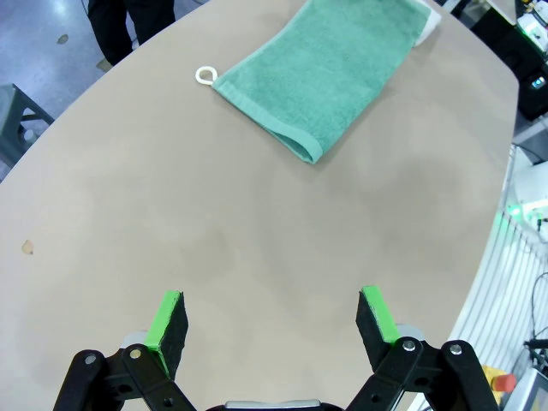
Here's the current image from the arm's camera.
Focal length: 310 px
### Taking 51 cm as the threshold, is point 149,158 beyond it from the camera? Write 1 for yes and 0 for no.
0

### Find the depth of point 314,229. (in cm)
It's about 35.4 cm away.

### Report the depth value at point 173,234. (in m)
0.322 m from the camera.

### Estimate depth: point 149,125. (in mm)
About 349 mm.

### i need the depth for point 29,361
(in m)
Close to 0.246 m.

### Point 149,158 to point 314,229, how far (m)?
~0.208 m

